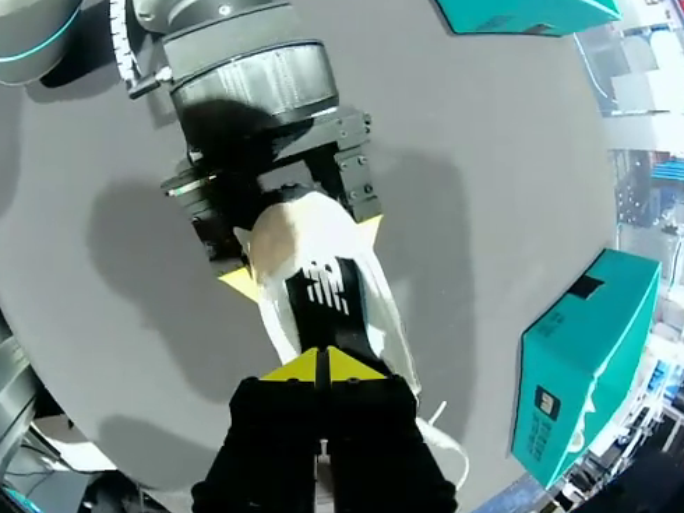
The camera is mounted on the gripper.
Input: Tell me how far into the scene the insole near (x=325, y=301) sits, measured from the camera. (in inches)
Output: 8.7in, roughly.
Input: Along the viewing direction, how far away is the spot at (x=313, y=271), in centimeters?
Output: I'd say 21.4cm.
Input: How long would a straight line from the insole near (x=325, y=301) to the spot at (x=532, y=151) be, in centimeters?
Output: Straight line: 31.8cm.
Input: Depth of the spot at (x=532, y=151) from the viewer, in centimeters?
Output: Close to 30.6cm.
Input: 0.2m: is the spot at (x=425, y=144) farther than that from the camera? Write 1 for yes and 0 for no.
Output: 1
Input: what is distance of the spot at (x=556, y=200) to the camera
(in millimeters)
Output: I'd estimate 335mm.
